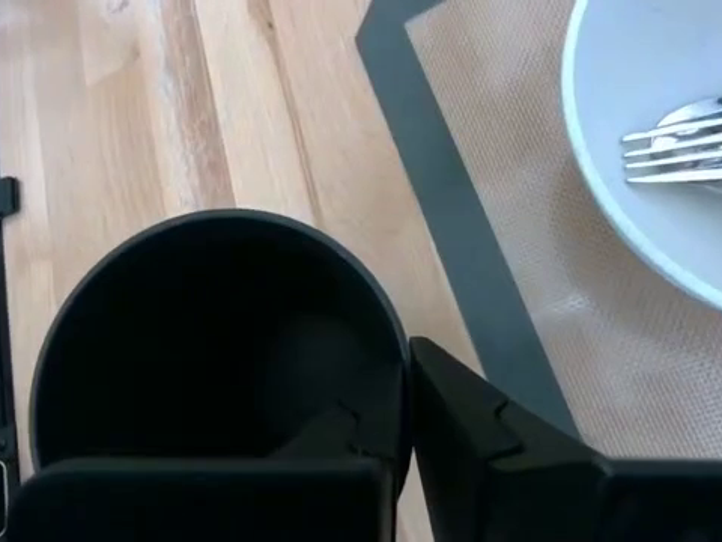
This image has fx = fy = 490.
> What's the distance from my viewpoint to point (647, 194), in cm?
Roughly 17.8 cm from the viewpoint.
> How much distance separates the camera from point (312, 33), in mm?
Approximately 260 mm.
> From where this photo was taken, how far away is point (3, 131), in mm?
Depth: 345 mm.
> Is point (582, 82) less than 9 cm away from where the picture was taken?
No
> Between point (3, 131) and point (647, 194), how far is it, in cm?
Roughly 40.5 cm.
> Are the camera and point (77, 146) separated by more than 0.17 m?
Yes
